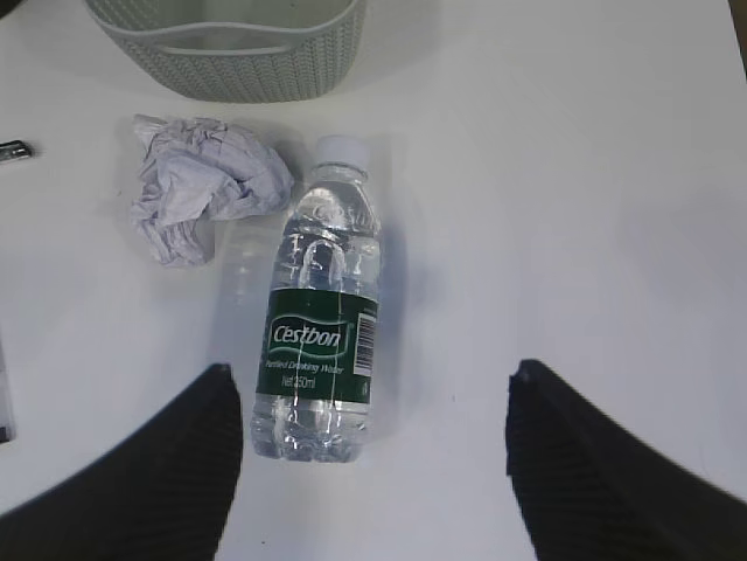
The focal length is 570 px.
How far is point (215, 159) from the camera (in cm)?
32.8
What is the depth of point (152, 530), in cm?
7.6
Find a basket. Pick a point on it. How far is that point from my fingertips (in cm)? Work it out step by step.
Where the fingertips would meet: at (370, 378), depth ≈ 12.1 cm
Basket: at (239, 52), depth ≈ 30.1 cm
Forward = object depth - fingertip depth = 30.1 - 12.1 = 18.0 cm
Right of the fingertips ≈ -7.0 cm
Down from the fingertips ≈ -13.3 cm
Distance = √(forward² + right² + down²) = √(18.0² + (-7.0)² + (-13.3)²) = 23.4 cm
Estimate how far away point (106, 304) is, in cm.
34.7
